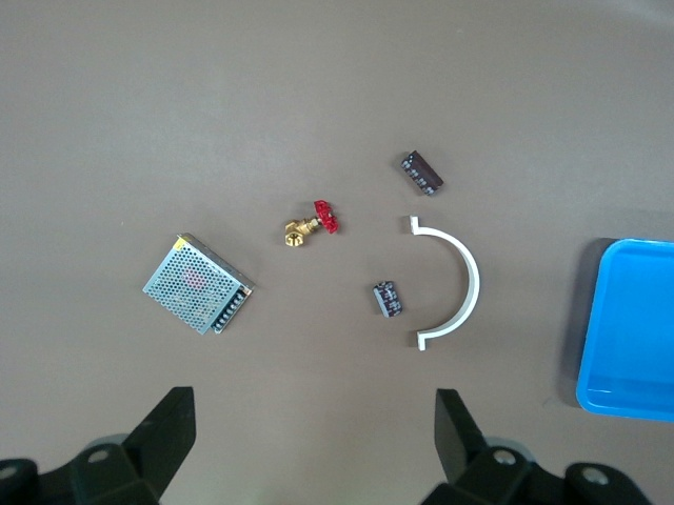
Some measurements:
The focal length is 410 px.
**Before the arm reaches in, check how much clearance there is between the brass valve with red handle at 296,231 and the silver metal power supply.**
77 mm

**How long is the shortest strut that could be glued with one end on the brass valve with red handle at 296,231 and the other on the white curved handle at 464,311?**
102 mm

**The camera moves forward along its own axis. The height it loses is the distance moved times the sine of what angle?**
83 degrees

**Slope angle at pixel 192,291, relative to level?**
6 degrees

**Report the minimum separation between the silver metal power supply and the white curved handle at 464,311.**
235 mm

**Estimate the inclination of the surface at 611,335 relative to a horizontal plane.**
1 degree

